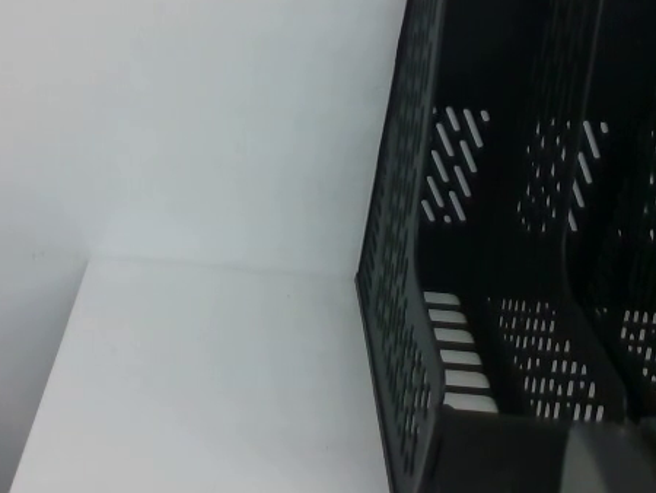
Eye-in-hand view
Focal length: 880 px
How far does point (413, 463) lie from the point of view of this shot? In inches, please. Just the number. 17.7
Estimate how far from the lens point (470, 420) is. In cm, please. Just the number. 41.0
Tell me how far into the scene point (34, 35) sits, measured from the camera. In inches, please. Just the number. 22.7
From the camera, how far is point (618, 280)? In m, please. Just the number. 0.609
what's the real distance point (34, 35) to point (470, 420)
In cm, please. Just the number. 37.8
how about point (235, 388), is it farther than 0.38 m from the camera yes
